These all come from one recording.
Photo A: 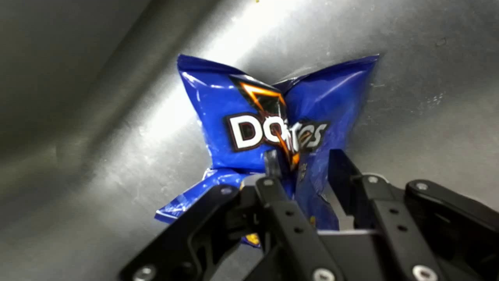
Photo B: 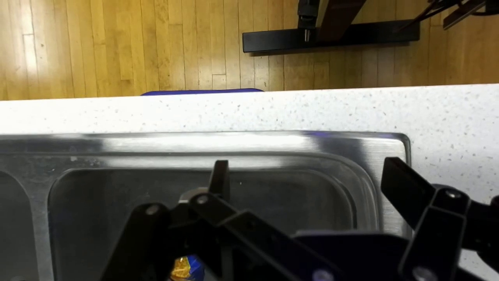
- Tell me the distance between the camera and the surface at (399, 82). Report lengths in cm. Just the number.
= 106.9
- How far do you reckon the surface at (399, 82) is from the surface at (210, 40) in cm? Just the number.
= 75.9
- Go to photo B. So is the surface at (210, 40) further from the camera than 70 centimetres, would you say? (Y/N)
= Y
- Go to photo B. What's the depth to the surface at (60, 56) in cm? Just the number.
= 128.4
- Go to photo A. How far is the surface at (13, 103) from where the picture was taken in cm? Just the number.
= 15.9
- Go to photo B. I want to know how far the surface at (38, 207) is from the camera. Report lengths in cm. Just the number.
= 34.7
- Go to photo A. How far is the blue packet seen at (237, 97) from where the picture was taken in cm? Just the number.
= 16.2
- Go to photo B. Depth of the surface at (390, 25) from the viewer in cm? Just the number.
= 100.6
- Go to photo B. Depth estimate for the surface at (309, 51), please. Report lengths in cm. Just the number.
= 111.0
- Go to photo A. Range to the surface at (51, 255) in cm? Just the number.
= 19.7
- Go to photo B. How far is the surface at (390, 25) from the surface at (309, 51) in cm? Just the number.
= 29.5
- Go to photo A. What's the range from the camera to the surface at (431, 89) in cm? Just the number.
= 19.1
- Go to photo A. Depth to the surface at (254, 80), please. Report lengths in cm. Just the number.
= 16.2
